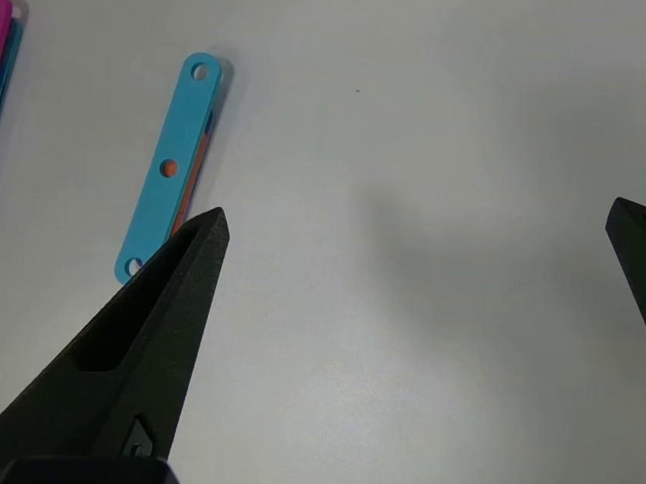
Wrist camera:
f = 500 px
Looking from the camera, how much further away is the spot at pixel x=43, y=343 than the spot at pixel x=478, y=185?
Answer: 4.5 cm.
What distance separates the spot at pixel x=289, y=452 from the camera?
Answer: 22.9 cm.
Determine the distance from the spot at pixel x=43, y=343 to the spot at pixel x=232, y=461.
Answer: 11.5 cm.
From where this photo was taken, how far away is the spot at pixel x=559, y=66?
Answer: 21.9 cm.
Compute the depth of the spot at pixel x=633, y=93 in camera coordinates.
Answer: 21.0 cm.
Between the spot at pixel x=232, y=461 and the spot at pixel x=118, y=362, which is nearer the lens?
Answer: The spot at pixel x=118, y=362.
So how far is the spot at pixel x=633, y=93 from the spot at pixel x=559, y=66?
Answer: 3.5 cm.
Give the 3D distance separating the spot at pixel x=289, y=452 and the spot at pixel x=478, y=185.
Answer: 14.9 cm.
